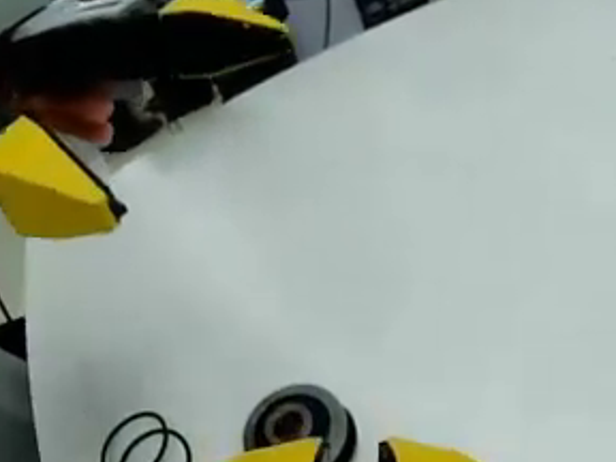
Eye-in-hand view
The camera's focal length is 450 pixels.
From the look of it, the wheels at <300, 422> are 15.9 centimetres from the camera.
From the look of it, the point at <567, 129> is 28.4 centimetres from the camera.
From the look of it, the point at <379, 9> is 199.0 centimetres from the camera.
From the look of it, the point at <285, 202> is 33.7 centimetres from the camera.
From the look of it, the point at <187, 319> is 26.5 centimetres from the camera.
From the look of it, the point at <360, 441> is 16.4 centimetres from the camera.
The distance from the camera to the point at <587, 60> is 36.6 centimetres.
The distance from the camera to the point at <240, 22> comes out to 14.9 centimetres.
